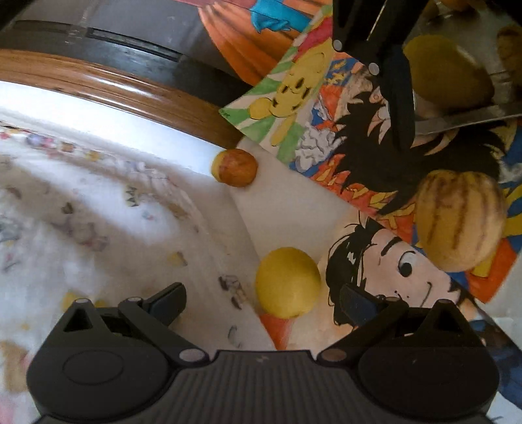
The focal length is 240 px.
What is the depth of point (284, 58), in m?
0.419
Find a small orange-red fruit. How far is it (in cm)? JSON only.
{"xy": [235, 167], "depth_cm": 37.6}
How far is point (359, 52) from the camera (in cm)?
8.5
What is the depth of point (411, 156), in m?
0.150
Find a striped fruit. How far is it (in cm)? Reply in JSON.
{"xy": [460, 218], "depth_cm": 7.7}
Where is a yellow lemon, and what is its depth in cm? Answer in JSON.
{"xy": [287, 282], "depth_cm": 18.4}
